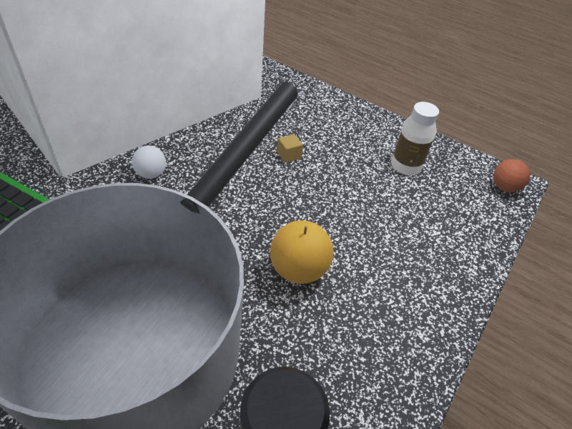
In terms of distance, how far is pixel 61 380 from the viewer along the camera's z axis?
0.397 meters

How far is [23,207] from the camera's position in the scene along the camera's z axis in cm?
50.5

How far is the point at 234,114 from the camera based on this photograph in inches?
26.52

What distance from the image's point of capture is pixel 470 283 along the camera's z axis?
50.5 centimetres

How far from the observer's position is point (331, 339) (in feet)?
1.468

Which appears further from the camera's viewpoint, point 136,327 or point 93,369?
point 136,327

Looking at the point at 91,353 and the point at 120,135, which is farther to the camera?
the point at 120,135

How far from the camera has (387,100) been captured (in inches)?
86.43

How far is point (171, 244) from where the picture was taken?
0.458 metres

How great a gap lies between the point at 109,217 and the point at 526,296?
4.784 feet

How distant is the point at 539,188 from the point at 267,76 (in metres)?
0.433

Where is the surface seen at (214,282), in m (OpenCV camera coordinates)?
(-0.071, 0.067, 0.460)

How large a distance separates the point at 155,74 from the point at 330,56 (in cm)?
202.3

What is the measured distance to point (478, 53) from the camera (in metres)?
2.572

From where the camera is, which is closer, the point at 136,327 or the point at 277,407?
the point at 277,407

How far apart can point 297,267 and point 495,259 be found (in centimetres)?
24.3

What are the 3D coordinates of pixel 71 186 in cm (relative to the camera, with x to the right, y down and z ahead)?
(-25.7, -3.3, 55.3)
